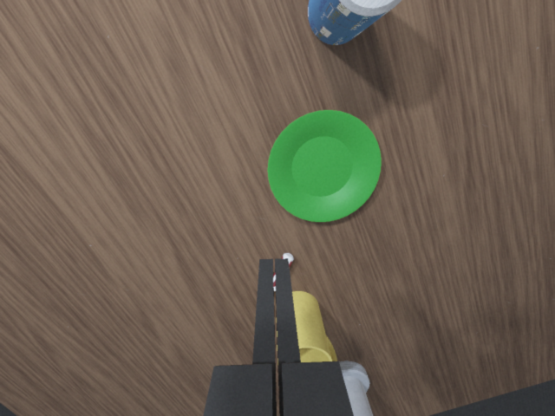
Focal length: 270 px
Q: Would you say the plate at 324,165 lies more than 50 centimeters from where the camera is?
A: No.
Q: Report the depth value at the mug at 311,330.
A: 37.0 centimeters.
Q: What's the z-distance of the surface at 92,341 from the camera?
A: 47.2 centimeters.
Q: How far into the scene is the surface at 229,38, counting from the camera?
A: 30.9 centimeters.
